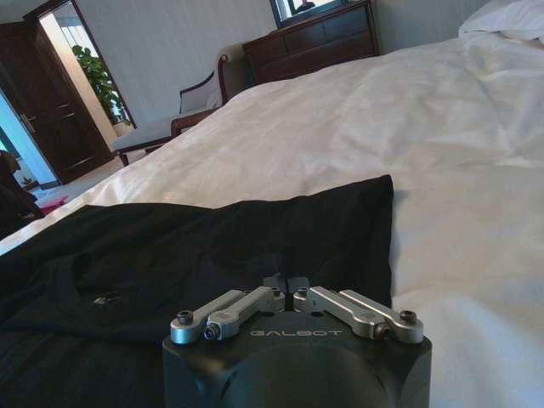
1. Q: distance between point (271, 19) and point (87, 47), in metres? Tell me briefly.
distance from point (271, 19) to point (87, 47) is roughly 2.99 meters
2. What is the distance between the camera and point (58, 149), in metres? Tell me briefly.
Relative to the camera, point (58, 149) sits at a depth of 4.44 meters.
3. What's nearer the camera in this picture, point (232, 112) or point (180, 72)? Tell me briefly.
Depth-wise, of point (232, 112) and point (180, 72), the nearer is point (232, 112).
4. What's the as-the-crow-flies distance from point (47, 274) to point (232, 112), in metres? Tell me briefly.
A straight line from point (47, 274) to point (232, 112) would be 0.84 meters long.
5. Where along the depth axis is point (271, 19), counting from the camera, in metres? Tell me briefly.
Seen from the camera, point (271, 19) lies at a depth of 3.29 meters.
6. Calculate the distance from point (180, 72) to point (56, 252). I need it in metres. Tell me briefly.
Measured in 3D, the distance from point (180, 72) to point (56, 252) is 3.91 meters.
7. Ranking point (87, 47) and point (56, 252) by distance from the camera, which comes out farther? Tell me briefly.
Ranking point (87, 47) and point (56, 252) by depth, the farther comes out as point (87, 47).
